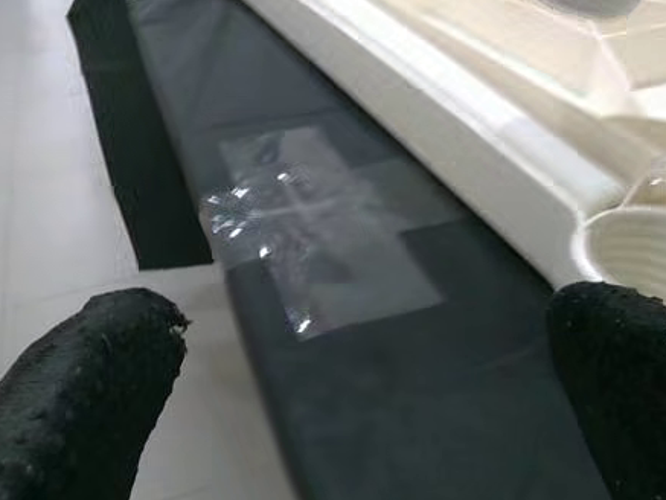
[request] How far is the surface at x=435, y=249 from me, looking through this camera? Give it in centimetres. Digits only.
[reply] 26.5
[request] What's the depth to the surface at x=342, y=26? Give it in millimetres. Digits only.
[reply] 390
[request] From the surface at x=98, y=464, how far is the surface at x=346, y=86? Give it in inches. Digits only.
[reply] 13.4
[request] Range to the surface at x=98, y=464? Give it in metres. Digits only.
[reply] 0.071
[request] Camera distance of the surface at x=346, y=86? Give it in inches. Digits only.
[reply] 15.1
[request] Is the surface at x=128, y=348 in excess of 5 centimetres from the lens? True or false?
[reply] true
